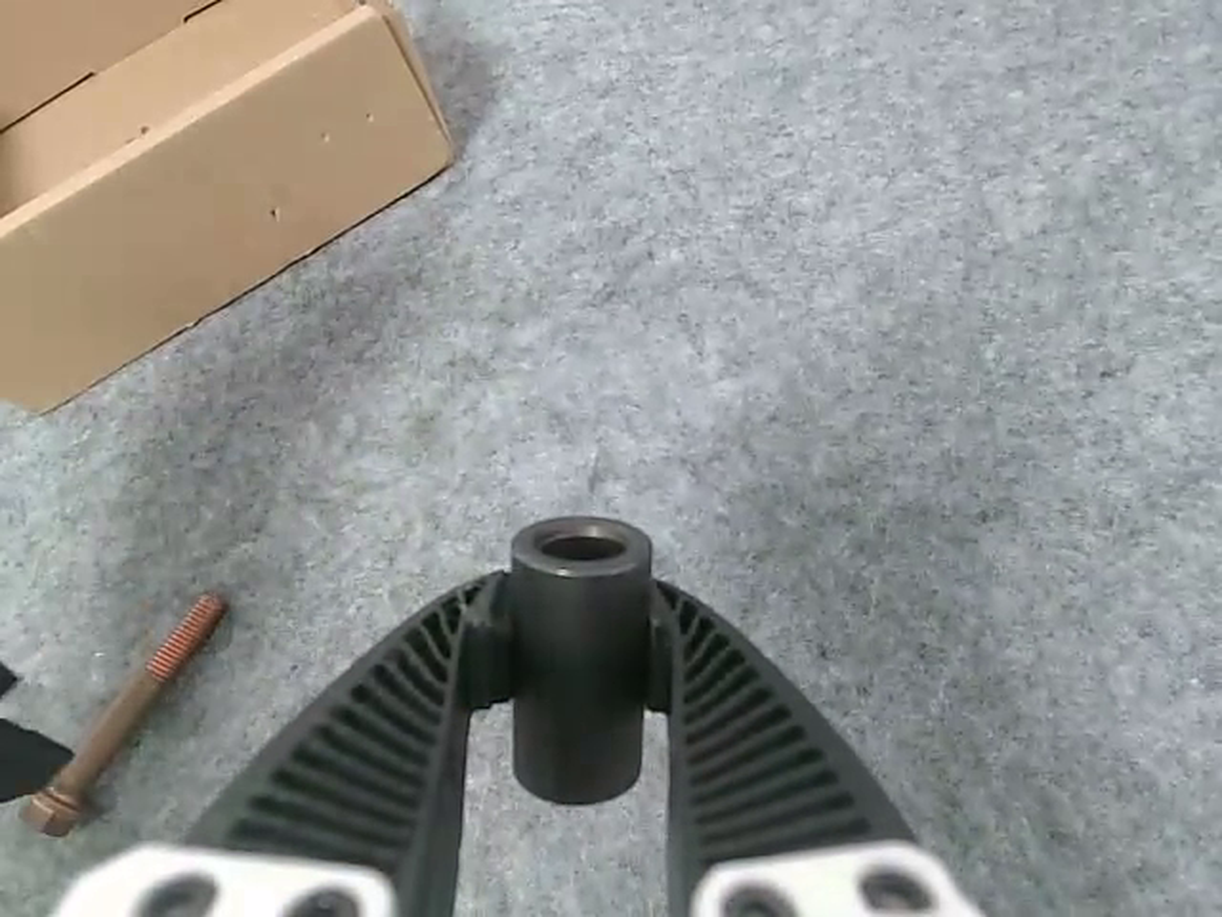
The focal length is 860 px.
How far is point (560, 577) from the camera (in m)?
0.116
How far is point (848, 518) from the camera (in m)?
0.240
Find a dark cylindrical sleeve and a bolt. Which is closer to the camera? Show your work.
Dark cylindrical sleeve: pixel (577, 660), depth: about 12.0 cm
Bolt: pixel (125, 717), depth: about 24.8 cm
Comparison: 12.0 < 24.8
Closer: dark cylindrical sleeve
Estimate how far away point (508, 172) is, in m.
0.328
